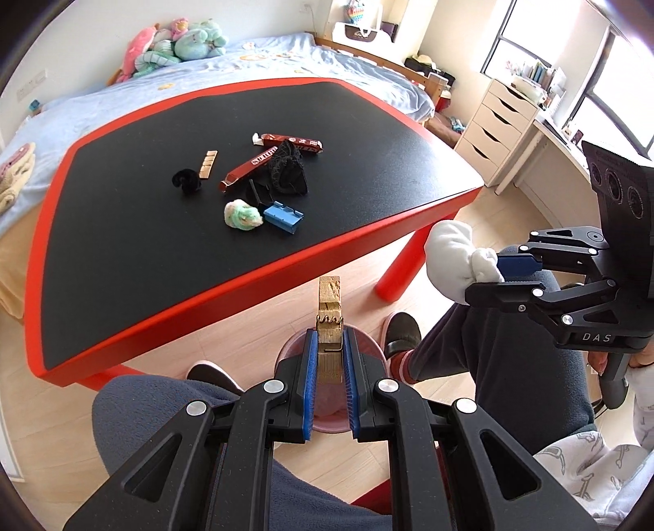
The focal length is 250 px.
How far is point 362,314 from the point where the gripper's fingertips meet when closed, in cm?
60.5

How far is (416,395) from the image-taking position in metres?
0.07

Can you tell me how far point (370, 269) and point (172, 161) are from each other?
658 mm

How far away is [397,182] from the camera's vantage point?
30.6 centimetres

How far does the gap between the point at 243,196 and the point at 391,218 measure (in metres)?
0.16

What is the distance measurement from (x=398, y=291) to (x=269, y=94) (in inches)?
23.67

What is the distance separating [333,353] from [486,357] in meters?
0.26

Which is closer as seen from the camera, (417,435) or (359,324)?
(417,435)

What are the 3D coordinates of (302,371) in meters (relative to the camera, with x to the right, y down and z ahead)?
(-0.010, 0.035, 0.088)

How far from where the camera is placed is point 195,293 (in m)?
0.18

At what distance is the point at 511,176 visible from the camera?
3.933 ft

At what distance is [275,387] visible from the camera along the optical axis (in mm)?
77

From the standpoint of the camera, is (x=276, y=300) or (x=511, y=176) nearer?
(x=276, y=300)

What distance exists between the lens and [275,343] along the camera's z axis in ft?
2.08

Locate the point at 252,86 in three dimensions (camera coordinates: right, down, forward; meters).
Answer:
(-0.174, -0.427, 0.426)

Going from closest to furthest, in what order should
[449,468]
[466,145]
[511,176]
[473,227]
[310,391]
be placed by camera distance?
[449,468]
[310,391]
[473,227]
[511,176]
[466,145]

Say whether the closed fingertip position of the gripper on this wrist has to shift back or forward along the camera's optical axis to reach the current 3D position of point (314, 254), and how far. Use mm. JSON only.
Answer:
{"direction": "forward", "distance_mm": 93}

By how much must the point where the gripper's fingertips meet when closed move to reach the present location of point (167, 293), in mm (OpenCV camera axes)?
(-134, -21, 46)

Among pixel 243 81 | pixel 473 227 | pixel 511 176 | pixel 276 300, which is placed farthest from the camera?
pixel 511 176

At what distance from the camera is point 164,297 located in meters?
0.17

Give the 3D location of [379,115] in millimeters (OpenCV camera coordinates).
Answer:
(98, -323, 425)

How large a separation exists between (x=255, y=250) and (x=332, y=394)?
47.3 centimetres

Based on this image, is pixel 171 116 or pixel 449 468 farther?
pixel 171 116

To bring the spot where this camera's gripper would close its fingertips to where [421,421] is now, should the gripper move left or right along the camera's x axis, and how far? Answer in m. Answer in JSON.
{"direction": "right", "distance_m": 0.026}

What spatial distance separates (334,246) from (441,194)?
0.633 feet

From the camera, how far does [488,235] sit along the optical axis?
3.484 ft

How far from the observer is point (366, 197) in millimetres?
276
